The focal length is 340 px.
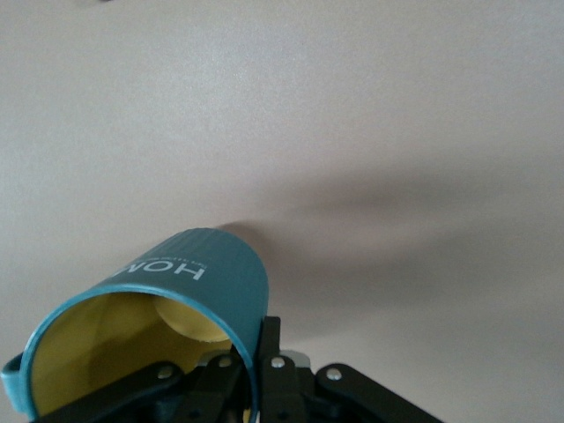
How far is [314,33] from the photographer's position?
212mm

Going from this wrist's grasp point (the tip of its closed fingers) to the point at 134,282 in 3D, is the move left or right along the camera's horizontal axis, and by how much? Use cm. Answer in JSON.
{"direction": "left", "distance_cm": 3.9}

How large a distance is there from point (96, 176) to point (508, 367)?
0.331 metres

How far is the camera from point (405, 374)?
0.257 metres

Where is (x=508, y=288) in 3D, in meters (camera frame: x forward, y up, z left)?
(0.238, -0.053, -0.158)

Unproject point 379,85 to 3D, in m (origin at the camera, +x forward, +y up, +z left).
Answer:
(0.216, 0.081, -0.060)

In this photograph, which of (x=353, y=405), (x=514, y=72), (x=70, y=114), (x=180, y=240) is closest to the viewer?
(x=353, y=405)

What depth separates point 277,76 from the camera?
0.219m

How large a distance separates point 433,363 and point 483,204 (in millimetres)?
124

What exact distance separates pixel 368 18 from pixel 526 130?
0.123 meters

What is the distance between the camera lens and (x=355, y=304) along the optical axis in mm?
248

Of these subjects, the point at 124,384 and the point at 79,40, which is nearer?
the point at 124,384

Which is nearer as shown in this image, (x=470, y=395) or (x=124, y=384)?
(x=124, y=384)

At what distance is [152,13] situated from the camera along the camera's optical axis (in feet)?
0.710

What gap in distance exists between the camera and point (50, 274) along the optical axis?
0.260 metres

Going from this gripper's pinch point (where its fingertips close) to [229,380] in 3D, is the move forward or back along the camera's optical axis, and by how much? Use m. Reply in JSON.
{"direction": "back", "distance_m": 0.056}

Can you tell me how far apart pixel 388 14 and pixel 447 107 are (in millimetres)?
68

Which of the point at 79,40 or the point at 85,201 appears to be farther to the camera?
the point at 85,201

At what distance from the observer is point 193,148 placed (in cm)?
23.3

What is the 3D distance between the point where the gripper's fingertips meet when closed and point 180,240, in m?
0.062

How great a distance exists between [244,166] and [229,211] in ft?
0.110

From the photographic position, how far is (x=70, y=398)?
135 millimetres

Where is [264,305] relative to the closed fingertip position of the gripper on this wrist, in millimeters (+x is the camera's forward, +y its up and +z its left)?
(5, 14, -1)

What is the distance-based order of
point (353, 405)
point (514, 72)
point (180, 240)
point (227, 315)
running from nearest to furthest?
point (353, 405)
point (227, 315)
point (180, 240)
point (514, 72)

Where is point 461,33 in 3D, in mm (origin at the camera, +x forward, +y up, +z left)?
(206, 110, -108)

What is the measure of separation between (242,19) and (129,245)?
174mm

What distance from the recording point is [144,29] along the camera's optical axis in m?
0.219
